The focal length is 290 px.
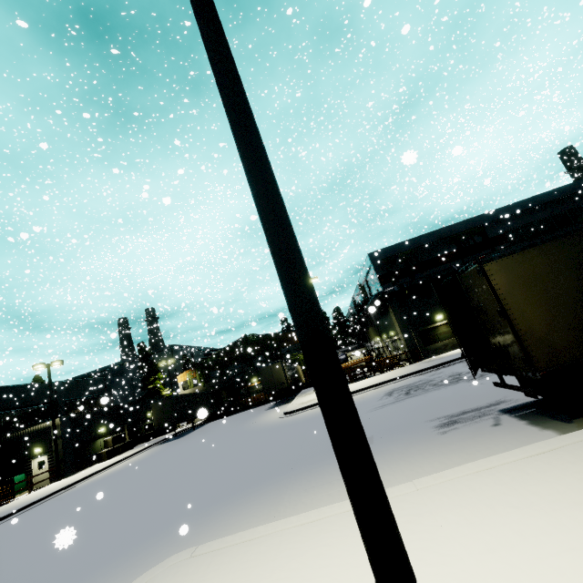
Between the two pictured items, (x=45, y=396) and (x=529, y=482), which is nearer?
(x=529, y=482)

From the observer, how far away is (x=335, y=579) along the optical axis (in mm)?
3654

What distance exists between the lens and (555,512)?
3594 millimetres

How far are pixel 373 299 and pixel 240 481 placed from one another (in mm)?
21279

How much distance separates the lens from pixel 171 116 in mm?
15523

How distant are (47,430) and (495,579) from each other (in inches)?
1347

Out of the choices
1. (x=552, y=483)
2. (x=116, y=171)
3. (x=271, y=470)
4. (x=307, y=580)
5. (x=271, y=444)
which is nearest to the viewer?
(x=307, y=580)

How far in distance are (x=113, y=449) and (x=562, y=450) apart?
35.2 metres

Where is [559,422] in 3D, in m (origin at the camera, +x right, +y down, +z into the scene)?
(5.99, 2.92, 6.50)

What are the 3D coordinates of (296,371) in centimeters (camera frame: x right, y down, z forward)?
(65, 1039, 3800)

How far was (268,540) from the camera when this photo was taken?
505 cm

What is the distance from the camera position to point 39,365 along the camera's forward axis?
25594 mm

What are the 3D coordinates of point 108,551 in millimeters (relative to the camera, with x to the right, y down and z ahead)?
(-4699, 6691, 7500)

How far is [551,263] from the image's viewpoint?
6504 mm

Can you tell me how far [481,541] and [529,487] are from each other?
52.9 inches

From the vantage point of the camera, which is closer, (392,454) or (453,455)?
(453,455)

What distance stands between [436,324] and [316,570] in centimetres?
2603

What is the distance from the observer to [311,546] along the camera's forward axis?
4496 mm

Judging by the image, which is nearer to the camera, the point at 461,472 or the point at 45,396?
the point at 461,472

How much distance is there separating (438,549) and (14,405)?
1627 inches

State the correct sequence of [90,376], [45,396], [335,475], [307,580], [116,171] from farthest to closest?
[90,376]
[45,396]
[116,171]
[335,475]
[307,580]

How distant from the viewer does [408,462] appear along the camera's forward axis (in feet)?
22.9

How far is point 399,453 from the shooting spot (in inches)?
303
